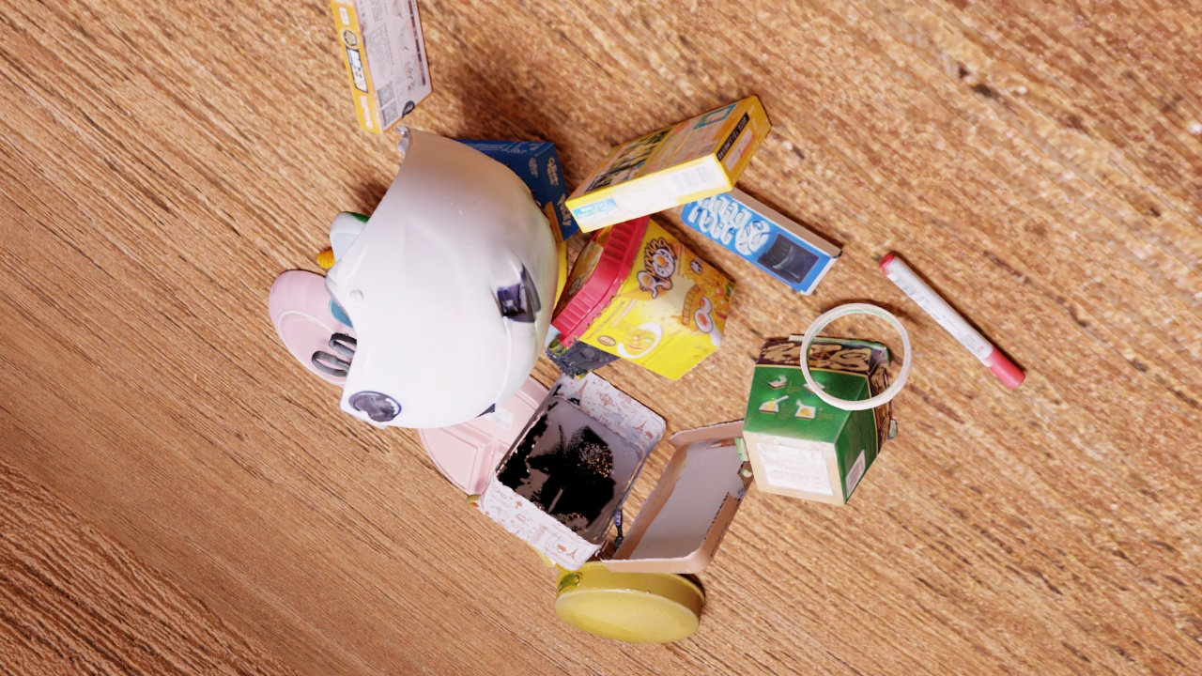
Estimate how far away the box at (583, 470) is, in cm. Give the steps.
Edges: (509, 449), (732, 519)
Physical span ≈ 23.5 cm
Span in the image = sqrt((732 - 509)^2 + (519 - 449)^2) = 234 px
Focal length ≈ 860 px
Distance from the camera = focal length * physical span / span in the image = 860 * 23.5 / 234 = 86.4 cm
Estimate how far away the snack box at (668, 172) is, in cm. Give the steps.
Edges: (565, 203), (770, 128)
Physical span ≈ 16.3 cm
Span in the image = sqrt((770 - 565)^2 + (203 - 128)^2) = 218 px
Distance from the camera = focal length * physical span / span in the image = 860 * 16.3 / 218 = 64.3 cm
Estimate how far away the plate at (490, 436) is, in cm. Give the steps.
Edges: (424, 448), (547, 391)
Physical span ≈ 16.3 cm
Span in the image = sqrt((547 - 424)^2 + (448 - 391)^2) = 136 px
Distance from the camera = focal length * physical span / span in the image = 860 * 16.3 / 136 = 103.1 cm
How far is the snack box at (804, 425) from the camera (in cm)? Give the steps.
Edges: (821, 337), (821, 502)
Physical span ≈ 14.3 cm
Span in the image = 502 - 337 = 165 px
Distance from the camera = focal length * physical span / span in the image = 860 * 14.3 / 165 = 74.5 cm
